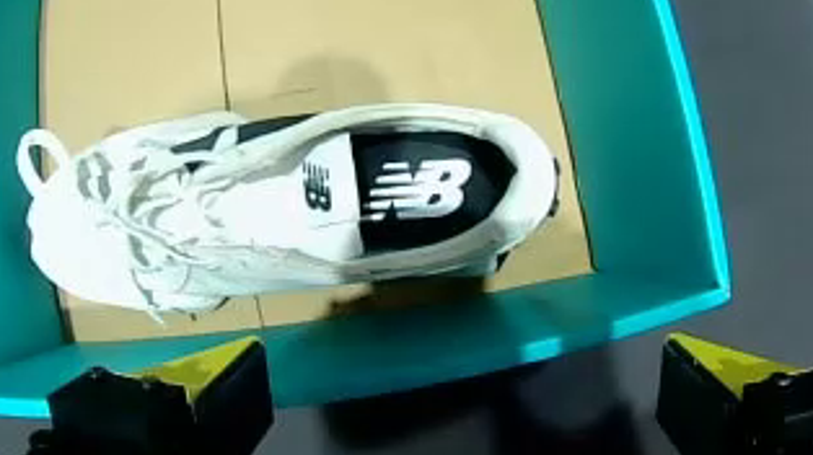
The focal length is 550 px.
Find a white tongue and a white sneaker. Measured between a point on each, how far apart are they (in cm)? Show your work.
White tongue: at (306, 208), depth ≈ 22.2 cm
White sneaker: at (198, 213), depth ≈ 22.9 cm
Offset across the image ≈ 5.6 cm
Depth offset = 22.9 − 22.2 = 0.7 cm
Distance = √(offset across the image² + depth offset²) = √(5.6² + 0.7²) = 5.6 cm
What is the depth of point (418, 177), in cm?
28.0
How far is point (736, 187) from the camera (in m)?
0.38
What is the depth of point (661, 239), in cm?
25.3
